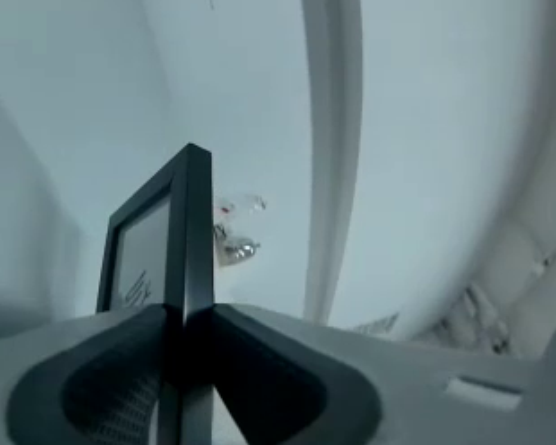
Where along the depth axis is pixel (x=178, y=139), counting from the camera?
1008 mm.
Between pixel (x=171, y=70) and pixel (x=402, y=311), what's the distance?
2532 mm.
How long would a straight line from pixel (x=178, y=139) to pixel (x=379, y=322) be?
2269 mm.
